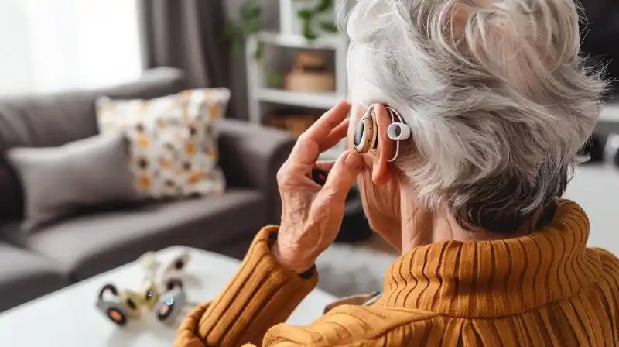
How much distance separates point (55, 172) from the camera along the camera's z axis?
2195 millimetres

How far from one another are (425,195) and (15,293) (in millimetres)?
1501

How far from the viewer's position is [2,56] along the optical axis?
2785 mm

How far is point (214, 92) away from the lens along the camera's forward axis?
261cm

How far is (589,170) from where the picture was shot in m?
2.71

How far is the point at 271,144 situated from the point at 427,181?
1859 millimetres

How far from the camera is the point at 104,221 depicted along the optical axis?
219 cm

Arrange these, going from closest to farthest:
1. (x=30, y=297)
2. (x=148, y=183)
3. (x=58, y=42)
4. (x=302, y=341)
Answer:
(x=302, y=341)
(x=30, y=297)
(x=148, y=183)
(x=58, y=42)

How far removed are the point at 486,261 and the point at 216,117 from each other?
2027 millimetres

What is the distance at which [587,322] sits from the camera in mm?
714

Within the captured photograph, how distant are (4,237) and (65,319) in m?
1.03

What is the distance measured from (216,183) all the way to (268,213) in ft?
0.83

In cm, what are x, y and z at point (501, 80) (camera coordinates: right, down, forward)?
(20, -10, 64)

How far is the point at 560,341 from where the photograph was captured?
0.70m

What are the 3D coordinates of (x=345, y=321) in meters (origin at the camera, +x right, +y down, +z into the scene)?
(0.04, 0.16, 0.64)

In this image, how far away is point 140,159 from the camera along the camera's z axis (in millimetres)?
2404

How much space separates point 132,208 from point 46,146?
45 centimetres

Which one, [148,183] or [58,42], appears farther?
[58,42]

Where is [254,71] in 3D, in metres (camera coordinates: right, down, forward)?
(-0.33, -0.60, 3.58)

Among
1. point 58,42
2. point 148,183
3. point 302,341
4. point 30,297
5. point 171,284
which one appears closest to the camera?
point 302,341

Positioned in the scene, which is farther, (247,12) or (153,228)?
(247,12)

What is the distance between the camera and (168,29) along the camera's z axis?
3359 millimetres

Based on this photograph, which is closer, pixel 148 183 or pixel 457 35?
pixel 457 35
